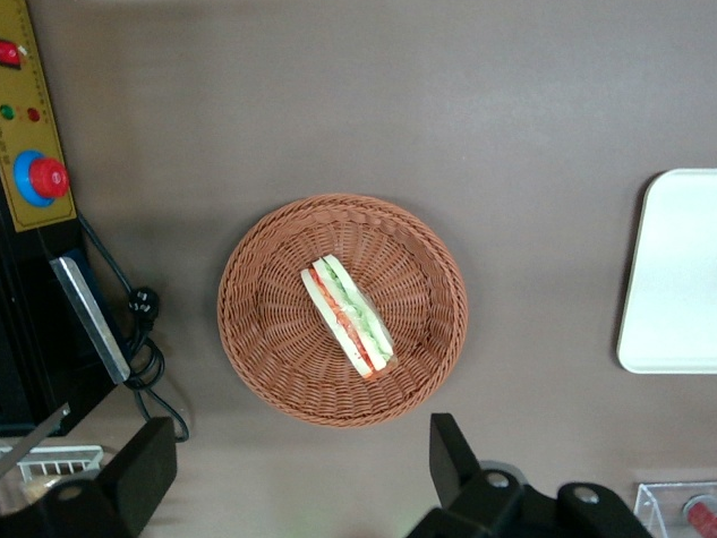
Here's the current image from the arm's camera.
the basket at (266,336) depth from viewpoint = 22.4 in.
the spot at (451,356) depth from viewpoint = 20.7 in.
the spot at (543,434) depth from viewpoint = 24.3 in.
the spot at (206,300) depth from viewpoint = 22.4 in.
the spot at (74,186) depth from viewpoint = 20.8 in.
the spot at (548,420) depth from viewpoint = 24.1 in.
